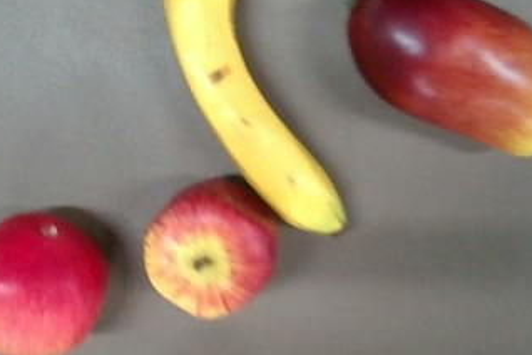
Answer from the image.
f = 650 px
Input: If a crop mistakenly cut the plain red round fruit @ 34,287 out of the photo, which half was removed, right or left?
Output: left
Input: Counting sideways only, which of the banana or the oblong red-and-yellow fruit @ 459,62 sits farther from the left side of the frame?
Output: the oblong red-and-yellow fruit
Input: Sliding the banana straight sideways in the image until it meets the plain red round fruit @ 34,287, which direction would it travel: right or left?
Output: left
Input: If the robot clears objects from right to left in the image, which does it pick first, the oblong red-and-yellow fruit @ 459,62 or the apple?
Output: the oblong red-and-yellow fruit
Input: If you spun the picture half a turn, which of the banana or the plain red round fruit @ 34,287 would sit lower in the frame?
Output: the banana
